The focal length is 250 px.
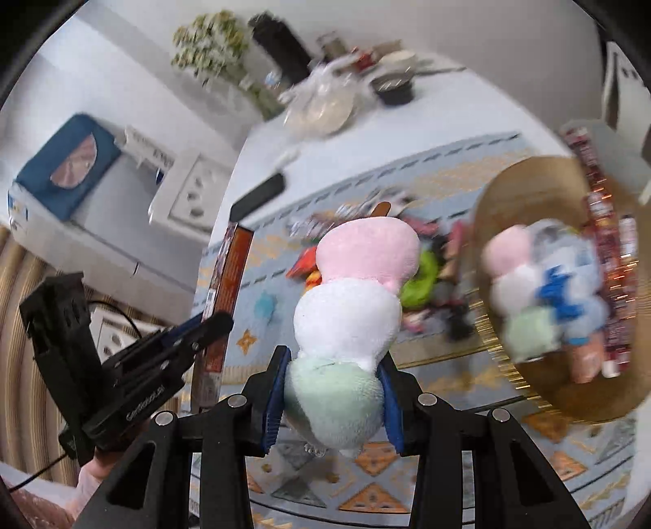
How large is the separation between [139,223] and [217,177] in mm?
486

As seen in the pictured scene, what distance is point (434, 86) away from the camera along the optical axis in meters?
0.418

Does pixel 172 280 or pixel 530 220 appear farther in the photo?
pixel 172 280

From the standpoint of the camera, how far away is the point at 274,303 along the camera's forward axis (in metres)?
0.371

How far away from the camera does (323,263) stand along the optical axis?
0.119m

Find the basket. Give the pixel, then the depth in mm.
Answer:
(525, 191), 197 mm

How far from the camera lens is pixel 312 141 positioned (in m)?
0.531

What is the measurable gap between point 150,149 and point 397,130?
2.921ft

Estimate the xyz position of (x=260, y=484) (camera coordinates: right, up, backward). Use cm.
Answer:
(-9.3, -26.9, -25.8)

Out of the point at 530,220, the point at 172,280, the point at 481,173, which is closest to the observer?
the point at 530,220

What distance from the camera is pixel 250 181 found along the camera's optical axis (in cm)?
59.5

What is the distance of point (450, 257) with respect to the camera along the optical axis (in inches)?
9.56

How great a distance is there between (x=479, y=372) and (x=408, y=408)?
181mm

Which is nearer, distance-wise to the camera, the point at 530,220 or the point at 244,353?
the point at 530,220

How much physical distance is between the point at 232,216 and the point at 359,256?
20.50 inches

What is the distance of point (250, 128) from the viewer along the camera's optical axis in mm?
859

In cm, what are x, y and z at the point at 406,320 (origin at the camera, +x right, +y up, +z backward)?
(7.9, -3.3, -24.7)

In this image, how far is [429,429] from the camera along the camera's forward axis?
0.063 meters
